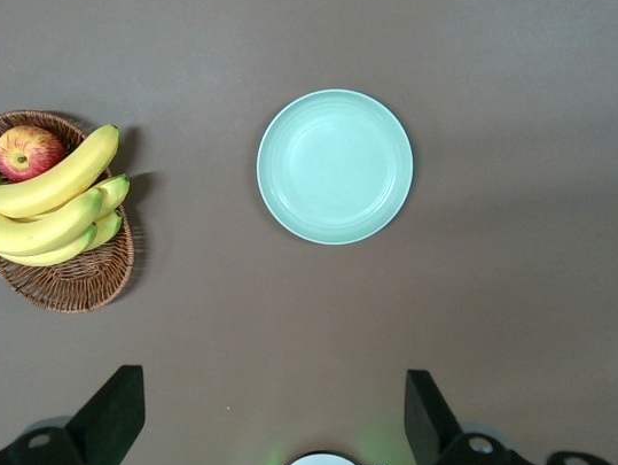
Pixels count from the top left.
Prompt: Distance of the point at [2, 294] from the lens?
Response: approx. 25.7in

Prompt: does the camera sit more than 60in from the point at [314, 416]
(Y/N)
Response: N

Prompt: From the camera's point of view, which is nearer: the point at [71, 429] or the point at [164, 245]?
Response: the point at [71, 429]

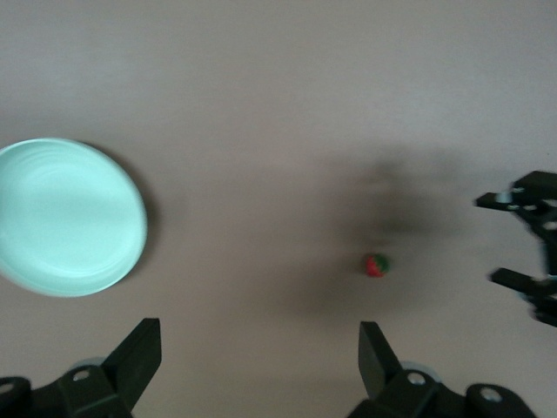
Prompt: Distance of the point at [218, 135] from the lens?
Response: approx. 16.5in

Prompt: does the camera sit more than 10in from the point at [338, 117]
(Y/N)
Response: Y

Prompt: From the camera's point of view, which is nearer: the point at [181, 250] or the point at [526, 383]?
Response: the point at [181, 250]

